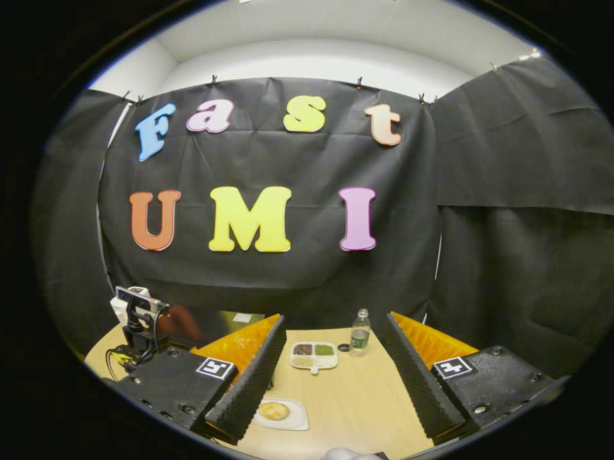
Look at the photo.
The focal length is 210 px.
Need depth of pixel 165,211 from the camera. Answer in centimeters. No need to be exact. Close to 76 centimeters.
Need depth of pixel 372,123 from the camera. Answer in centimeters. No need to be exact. Close to 85 centimeters.
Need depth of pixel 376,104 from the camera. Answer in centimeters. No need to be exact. Close to 86 centimeters.
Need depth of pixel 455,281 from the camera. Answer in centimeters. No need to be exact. Close to 72 centimeters.
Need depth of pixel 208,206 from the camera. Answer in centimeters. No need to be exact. Close to 80 centimeters.
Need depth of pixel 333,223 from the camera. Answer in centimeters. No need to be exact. Close to 84 centimeters.
